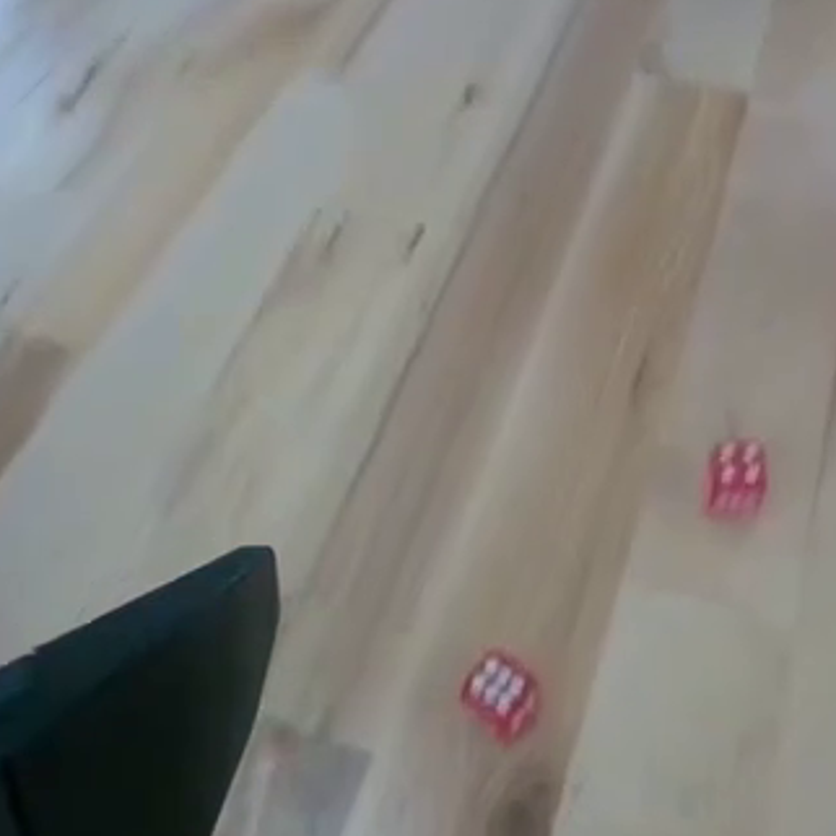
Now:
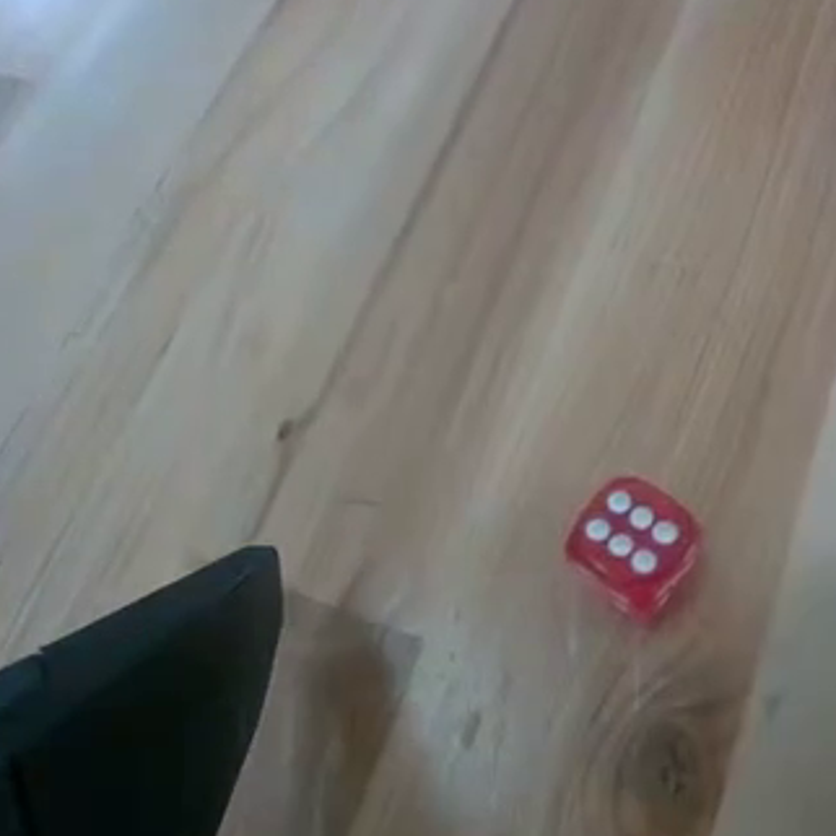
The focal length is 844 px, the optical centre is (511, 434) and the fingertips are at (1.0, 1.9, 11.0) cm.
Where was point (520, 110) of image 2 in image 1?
[433, 397]
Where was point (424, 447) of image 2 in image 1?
[371, 629]
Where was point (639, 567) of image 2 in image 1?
[502, 706]
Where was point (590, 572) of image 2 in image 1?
[473, 710]
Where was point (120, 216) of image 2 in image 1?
[156, 461]
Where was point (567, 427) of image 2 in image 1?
[461, 615]
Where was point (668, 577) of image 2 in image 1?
[519, 712]
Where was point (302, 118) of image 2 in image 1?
[284, 393]
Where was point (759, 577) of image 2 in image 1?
[572, 712]
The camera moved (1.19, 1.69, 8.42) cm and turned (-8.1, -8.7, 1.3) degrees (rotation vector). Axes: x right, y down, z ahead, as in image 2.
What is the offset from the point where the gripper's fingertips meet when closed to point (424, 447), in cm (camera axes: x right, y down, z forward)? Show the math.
In image 1: (371, 629)
Lens distortion: small
Corrected for the turn = (371, 629) rotated by (8.1, 8.7, -1.3) degrees = (505, 506)
Disparity in x = 505 - 424 = 81 px
Pixels from centre = 505 - 511 = -6 px
Depth = (focal length * move right - pixels from centre * move ahead) / disparity = (844 * 1.19 - (-6) * 8.42) / 81 = (1004.36 - (-50.52)) / 81 = 1054.88 / 81 = 13.0 cm
Right of the camera = (x - centre x) * depth / focal length = (424 - 511) * 13.0 / 844 = -1.3 cm
Down from the camera = (y - centre y) * depth / focal length = (447 - 434) * 13.0 / 844 = 0.2 cm
From the fingertips = (right, down, depth) - fingertips = (-1.3, 0.2, 13.0) - (1.0, 1.9, 11.0) = (-2.3, -1.7, 2.0) cm
If I closed now, would that point be between the fingertips? no
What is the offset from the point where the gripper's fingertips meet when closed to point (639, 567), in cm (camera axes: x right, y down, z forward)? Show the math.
In image 1: (502, 706)
Lens distortion: small, but the shift is too small to rely on once the turn is undone
Estimated depth: about 10.5 cm
Right of the camera = (x - centre x) * depth / focal length = (639 - 511) * 10.5 / 844 = 1.6 cm
Down from the camera = (y - centre y) * depth / focal length = (567 - 434) * 10.5 / 844 = 1.7 cm
From the fingertips = (right, down, depth) - fingertips = (1.6, 1.7, 10.5) - (1.0, 1.9, 11.0) = (0.6, -0.2, -0.5) cm
If I closed now, would that point be between the fingertips? yes
